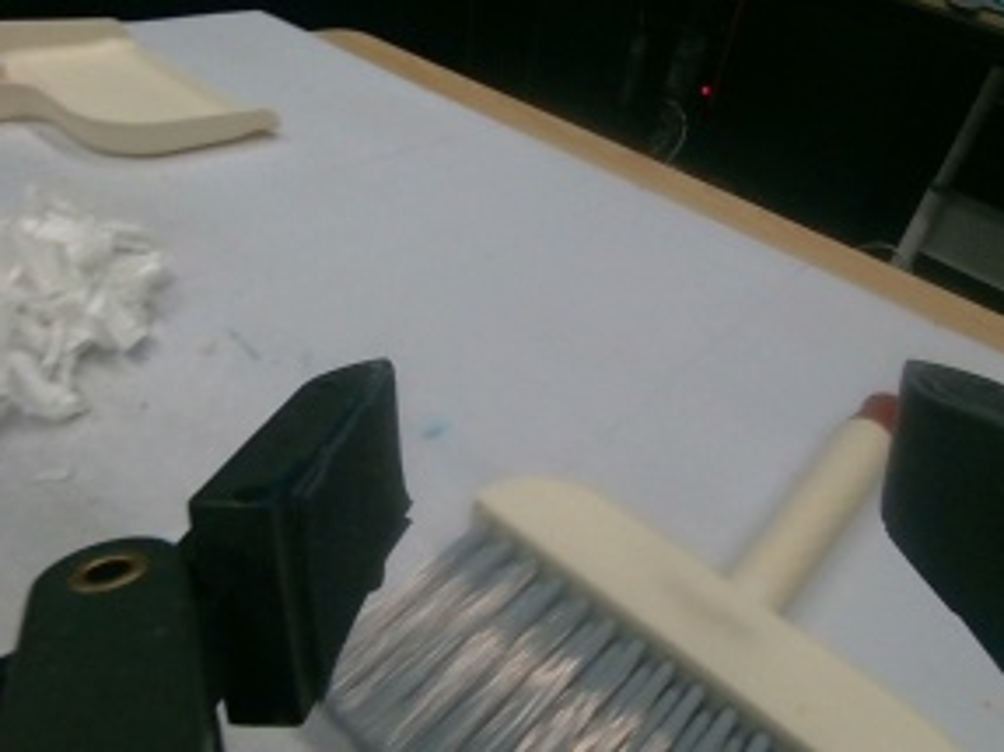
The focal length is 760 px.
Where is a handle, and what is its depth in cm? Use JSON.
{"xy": [771, 571], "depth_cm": 25.4}
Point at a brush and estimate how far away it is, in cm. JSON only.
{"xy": [575, 673], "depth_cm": 20.7}
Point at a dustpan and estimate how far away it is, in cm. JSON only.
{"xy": [71, 75], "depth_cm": 46.4}
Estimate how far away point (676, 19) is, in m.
1.786
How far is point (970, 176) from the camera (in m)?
1.523
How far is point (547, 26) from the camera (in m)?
1.496
